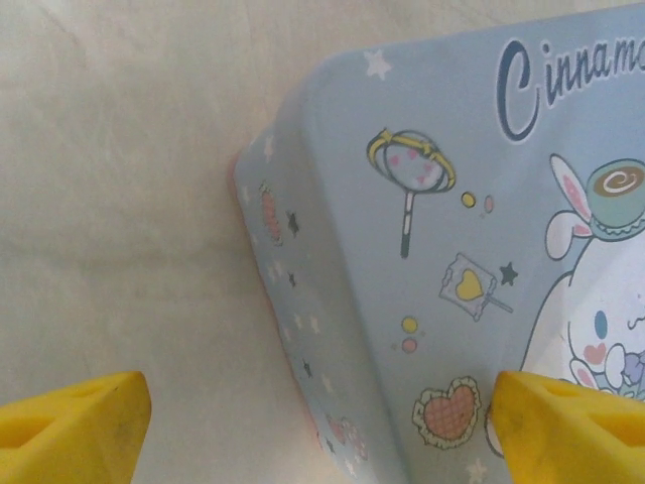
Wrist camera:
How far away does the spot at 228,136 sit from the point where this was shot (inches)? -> around 5.5 in
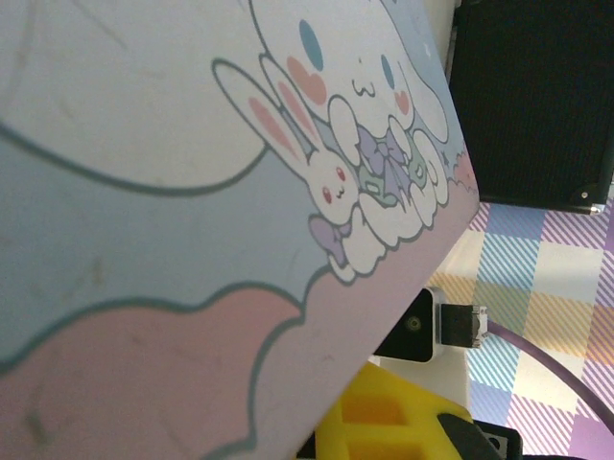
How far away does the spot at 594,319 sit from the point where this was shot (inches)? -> around 23.4 in
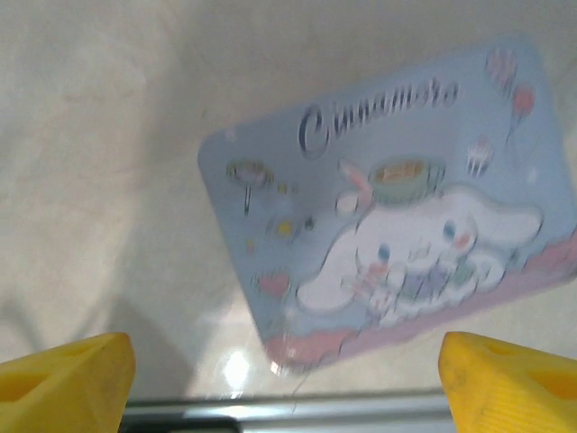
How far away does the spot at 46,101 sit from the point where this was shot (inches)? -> around 9.2 in
